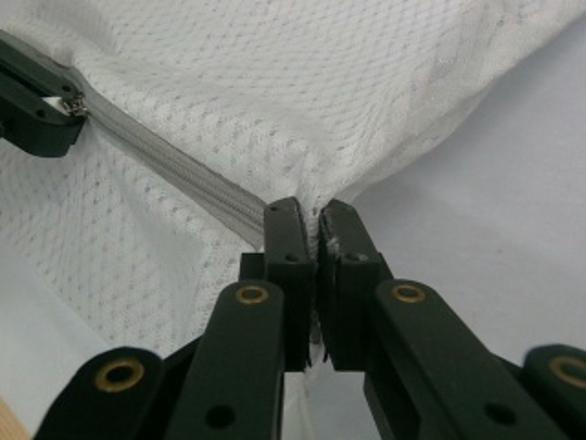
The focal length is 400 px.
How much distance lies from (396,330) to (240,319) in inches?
0.96

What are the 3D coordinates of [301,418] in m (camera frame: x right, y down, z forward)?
(0.003, 0.067, 0.134)

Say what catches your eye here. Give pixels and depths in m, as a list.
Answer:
- grey zipper (171,169): 0.127 m

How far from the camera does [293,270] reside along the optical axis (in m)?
0.076

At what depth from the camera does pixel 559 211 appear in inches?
5.61

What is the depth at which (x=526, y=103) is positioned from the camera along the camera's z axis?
0.520 feet

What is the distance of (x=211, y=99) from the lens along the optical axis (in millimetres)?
120

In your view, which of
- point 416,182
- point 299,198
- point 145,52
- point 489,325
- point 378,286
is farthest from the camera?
point 145,52

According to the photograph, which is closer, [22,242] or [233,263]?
[233,263]

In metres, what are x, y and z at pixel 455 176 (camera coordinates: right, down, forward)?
(0.062, -0.017, 0.155)

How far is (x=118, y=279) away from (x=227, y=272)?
6.2cm

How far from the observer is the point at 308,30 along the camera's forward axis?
0.604ft

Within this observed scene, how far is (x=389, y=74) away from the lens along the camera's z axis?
0.157m

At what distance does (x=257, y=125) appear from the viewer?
11.0cm

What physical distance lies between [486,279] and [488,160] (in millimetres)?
46

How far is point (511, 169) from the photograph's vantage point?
0.151m

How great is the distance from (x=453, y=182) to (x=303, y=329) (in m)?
0.103

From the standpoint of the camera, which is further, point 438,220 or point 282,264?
point 438,220
